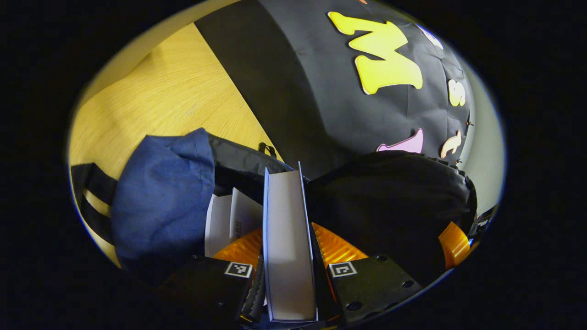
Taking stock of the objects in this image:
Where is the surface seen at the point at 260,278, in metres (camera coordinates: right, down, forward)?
(-0.020, 0.080, 0.067)

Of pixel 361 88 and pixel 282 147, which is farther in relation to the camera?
pixel 282 147

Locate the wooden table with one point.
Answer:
(169,96)

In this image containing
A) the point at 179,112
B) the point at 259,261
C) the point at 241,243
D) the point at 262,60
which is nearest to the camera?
the point at 259,261

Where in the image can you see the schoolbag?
[160, 201]

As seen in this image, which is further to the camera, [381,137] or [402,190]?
[381,137]

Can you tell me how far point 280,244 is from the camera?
0.10 metres

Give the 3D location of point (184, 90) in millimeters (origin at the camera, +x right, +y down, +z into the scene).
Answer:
(-154, -128, 139)

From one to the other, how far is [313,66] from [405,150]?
513 mm

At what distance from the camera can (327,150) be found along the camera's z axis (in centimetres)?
52.1

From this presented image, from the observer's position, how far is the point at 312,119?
0.42 meters

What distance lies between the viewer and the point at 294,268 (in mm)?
89

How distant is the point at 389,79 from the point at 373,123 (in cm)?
19.3

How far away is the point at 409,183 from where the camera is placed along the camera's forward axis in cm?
15.7

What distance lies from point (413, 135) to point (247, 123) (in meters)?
0.64

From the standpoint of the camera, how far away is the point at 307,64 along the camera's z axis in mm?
278

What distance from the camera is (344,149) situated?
516mm

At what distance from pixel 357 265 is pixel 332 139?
465mm

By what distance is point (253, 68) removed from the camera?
0.912ft
